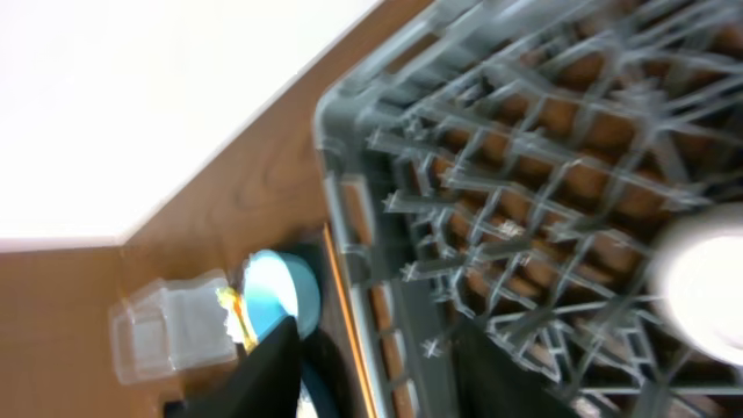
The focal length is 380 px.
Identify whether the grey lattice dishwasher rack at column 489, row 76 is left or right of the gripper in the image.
Right.
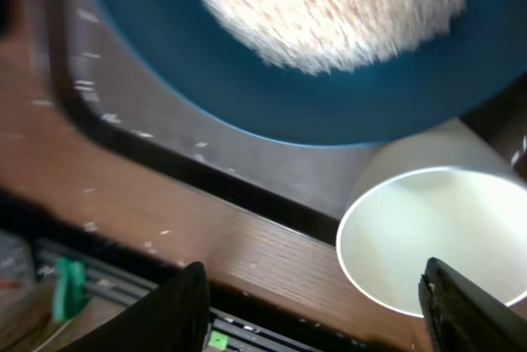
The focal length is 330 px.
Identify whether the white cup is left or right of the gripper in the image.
Right.
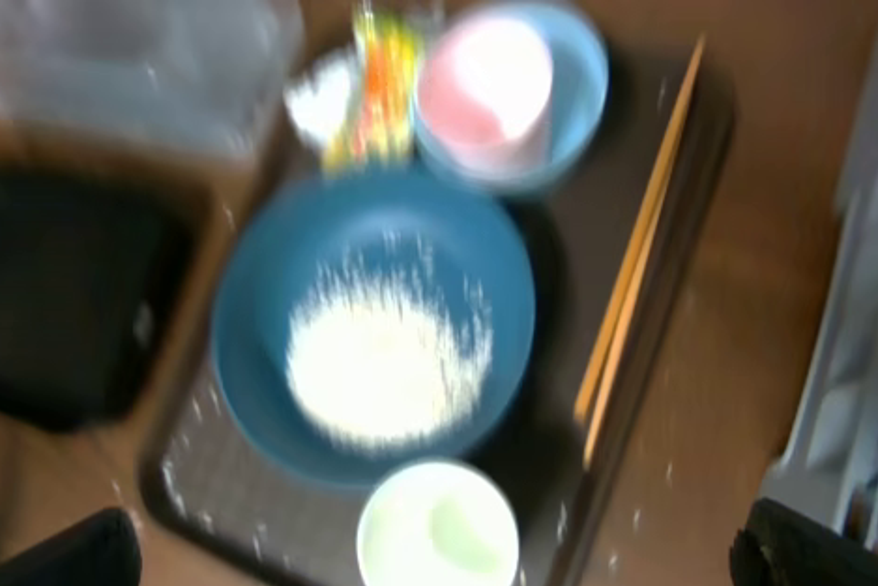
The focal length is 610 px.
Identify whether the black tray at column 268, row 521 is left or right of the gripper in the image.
Left.
